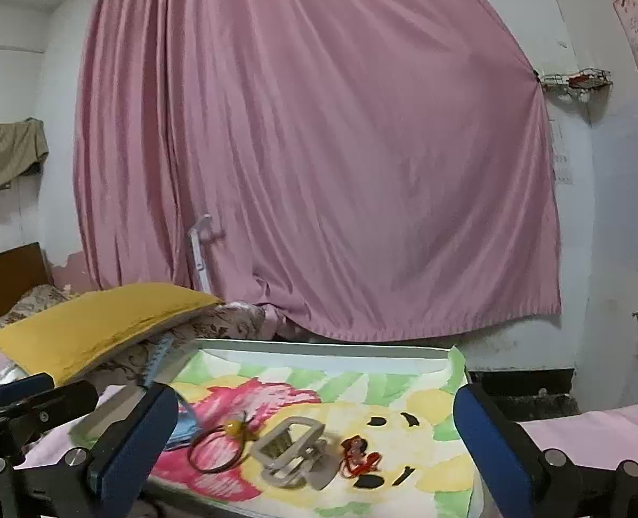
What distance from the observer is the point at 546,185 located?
1026 millimetres

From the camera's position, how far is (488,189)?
110.3cm

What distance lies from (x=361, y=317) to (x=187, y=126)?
119.3cm

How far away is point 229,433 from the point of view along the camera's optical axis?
252 mm

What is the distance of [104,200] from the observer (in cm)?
158.4

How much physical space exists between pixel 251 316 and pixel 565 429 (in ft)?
3.327

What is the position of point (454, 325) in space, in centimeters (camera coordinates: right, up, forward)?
(54.9, -25.8, 122.8)

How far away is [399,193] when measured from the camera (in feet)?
3.925

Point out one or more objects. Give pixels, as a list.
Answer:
- red bead bracelet (358, 459)

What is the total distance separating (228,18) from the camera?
3.900 ft

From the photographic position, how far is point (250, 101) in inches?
50.18

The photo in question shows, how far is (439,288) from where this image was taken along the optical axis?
4.056 feet

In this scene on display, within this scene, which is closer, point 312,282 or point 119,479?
point 119,479

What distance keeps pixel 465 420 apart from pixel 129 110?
1.897 m

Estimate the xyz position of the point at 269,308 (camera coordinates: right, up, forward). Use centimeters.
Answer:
(-19.7, -19.5, 128.5)

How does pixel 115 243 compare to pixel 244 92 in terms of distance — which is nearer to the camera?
pixel 244 92

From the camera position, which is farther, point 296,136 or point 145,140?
point 145,140

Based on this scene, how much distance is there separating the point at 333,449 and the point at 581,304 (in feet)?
4.613
